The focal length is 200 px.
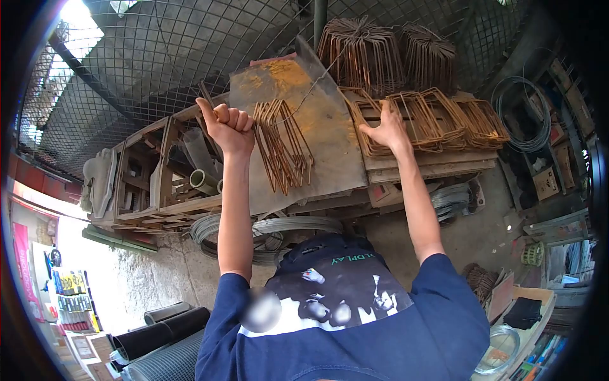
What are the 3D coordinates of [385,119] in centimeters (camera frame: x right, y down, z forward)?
(17.6, -15.6, 39.1)

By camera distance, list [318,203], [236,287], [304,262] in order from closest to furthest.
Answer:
[236,287], [304,262], [318,203]

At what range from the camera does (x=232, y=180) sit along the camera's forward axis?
0.32 meters

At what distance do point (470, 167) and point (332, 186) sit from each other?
0.55 metres

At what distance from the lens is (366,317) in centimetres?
19.2

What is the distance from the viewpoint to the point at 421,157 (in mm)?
505

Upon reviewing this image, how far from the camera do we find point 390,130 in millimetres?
373

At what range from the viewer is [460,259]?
4.292ft

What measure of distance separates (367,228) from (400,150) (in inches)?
50.58

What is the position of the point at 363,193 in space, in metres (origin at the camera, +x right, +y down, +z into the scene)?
(0.241, 0.014, 0.794)

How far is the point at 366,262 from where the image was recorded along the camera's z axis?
1.054 ft

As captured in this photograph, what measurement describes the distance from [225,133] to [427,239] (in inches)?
16.86

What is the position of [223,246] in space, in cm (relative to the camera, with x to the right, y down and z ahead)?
(-15.9, 10.9, 34.1)

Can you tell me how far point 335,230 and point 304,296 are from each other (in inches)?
29.08

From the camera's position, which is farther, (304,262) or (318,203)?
(318,203)

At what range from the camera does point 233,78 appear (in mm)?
658

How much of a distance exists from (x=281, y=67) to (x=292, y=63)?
4.8 cm

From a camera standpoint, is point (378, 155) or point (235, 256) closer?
point (235, 256)

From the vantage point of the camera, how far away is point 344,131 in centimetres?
54.4

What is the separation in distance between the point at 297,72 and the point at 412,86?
1.456 ft

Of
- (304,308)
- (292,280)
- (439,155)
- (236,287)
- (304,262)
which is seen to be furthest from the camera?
(439,155)

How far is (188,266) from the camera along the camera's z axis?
1.47m
